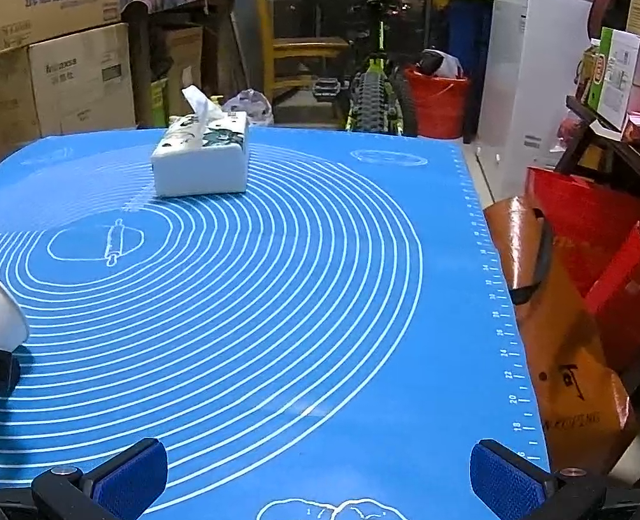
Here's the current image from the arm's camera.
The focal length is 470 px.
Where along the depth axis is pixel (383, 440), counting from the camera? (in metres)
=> 0.207 metres
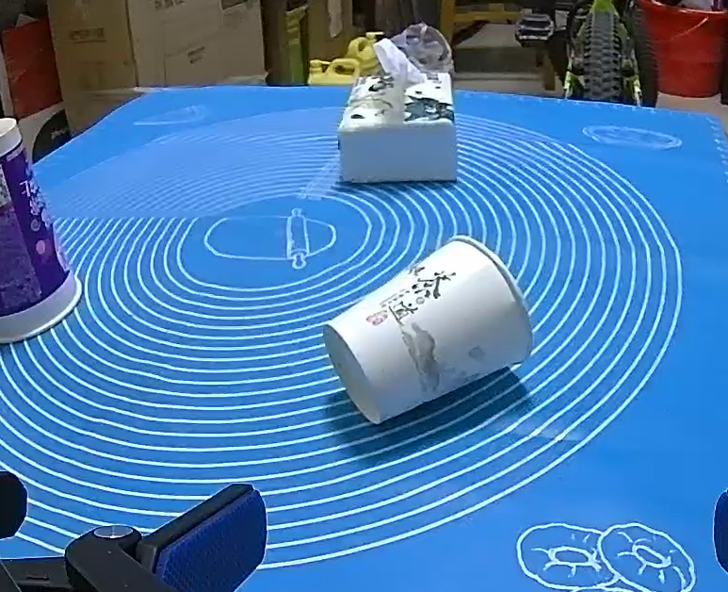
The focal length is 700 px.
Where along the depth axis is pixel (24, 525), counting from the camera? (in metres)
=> 0.277 metres
